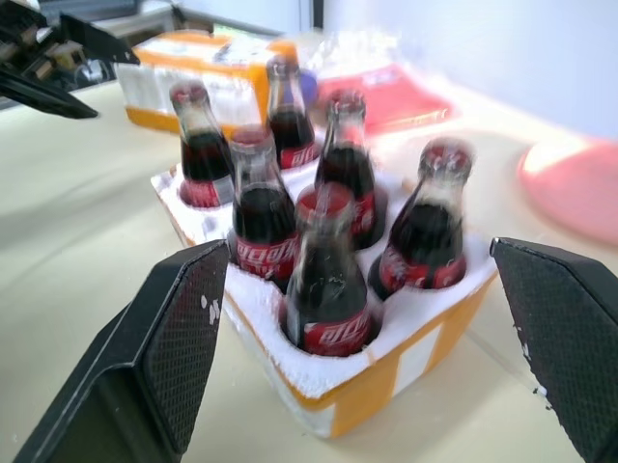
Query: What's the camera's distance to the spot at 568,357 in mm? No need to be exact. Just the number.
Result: 71
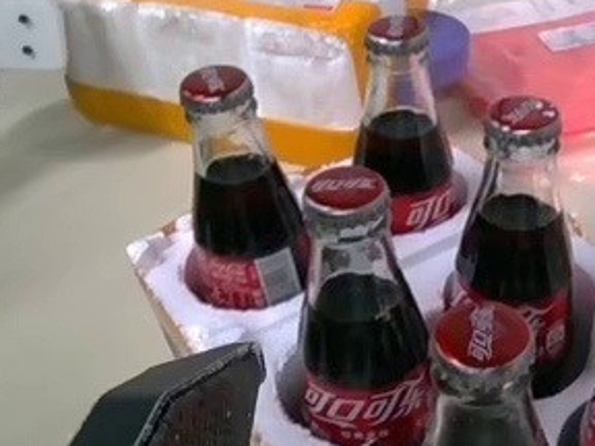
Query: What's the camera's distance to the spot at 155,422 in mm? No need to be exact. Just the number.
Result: 74
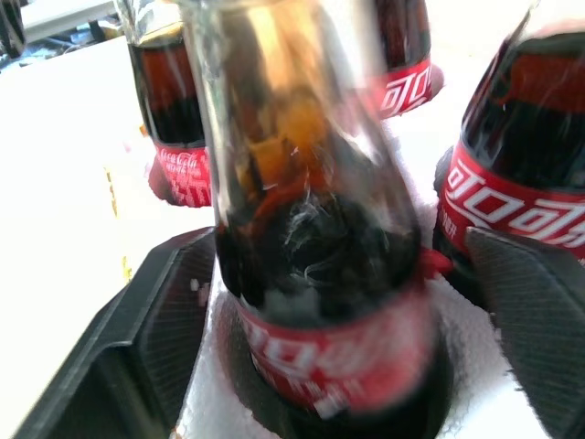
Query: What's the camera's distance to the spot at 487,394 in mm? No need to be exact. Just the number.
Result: 78
